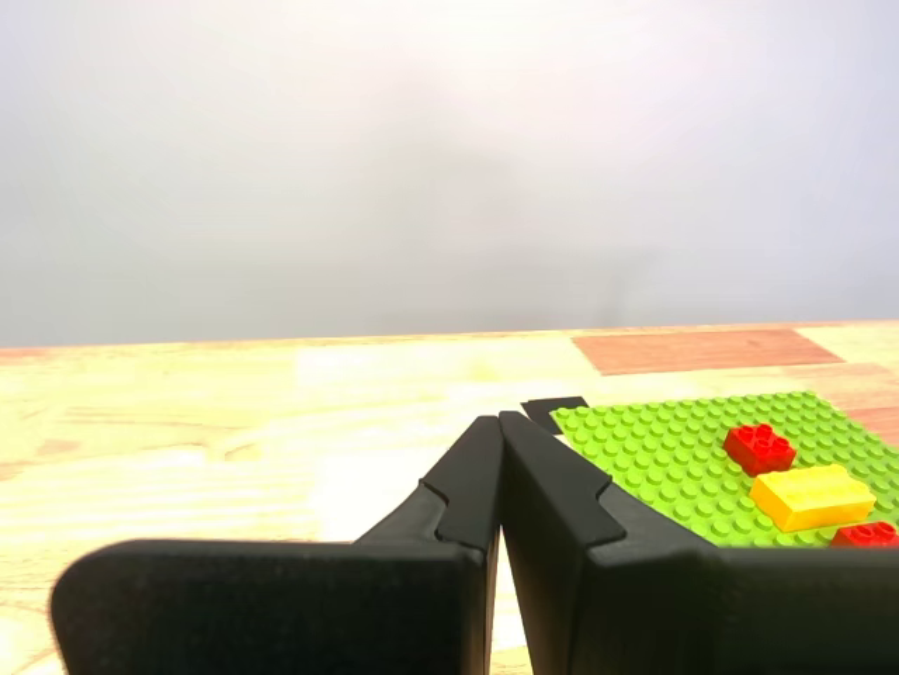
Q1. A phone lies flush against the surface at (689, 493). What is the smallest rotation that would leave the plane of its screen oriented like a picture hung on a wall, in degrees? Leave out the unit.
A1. 90

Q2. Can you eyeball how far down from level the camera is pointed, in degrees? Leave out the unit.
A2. 27

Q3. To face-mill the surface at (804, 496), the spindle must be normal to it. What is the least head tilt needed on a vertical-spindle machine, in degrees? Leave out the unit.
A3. 3

